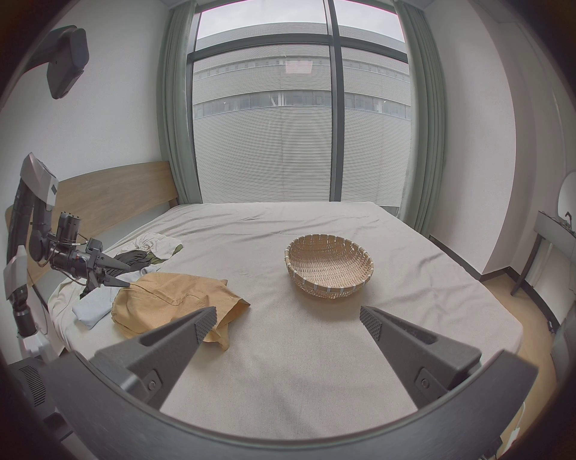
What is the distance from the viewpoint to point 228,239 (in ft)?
2.424

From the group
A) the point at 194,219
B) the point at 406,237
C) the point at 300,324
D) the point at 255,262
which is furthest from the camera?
the point at 194,219

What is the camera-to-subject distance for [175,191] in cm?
136.4

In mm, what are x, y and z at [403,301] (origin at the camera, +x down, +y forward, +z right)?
(201, 353, 326)

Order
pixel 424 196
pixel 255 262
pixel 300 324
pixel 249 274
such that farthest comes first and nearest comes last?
pixel 424 196 → pixel 255 262 → pixel 249 274 → pixel 300 324

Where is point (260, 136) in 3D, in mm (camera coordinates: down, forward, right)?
(-869, 1288, -251)

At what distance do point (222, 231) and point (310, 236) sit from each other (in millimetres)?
515

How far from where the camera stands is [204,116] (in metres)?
1.207

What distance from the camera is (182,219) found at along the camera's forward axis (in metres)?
1.031

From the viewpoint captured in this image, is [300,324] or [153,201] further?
[153,201]

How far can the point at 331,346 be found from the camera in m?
0.276

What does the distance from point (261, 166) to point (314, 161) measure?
506 mm

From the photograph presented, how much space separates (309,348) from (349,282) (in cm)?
23.0

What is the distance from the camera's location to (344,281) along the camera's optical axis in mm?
443

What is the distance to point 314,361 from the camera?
0.251 m

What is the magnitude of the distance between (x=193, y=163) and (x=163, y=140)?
41.9cm

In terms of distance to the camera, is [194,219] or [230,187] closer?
[194,219]

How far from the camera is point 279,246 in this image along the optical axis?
2.188 ft

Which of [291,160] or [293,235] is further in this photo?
[291,160]

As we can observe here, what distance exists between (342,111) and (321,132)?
268 mm

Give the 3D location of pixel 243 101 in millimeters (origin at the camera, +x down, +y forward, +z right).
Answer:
(-1195, 1157, -411)

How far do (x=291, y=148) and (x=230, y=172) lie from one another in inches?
24.76

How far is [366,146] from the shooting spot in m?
1.192
